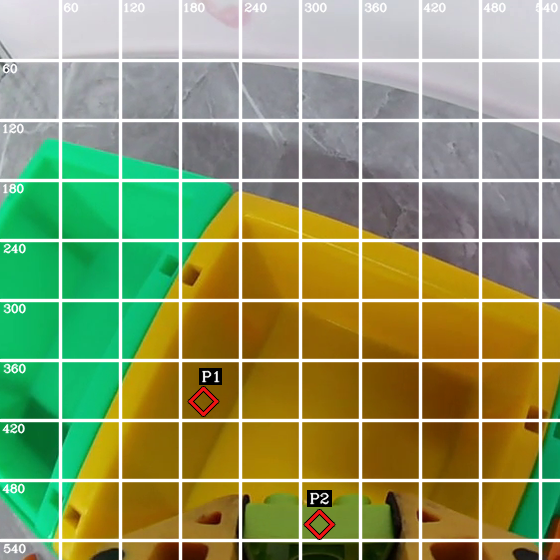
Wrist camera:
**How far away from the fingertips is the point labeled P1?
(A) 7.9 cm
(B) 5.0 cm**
A

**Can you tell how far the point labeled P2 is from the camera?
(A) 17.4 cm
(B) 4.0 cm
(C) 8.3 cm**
C

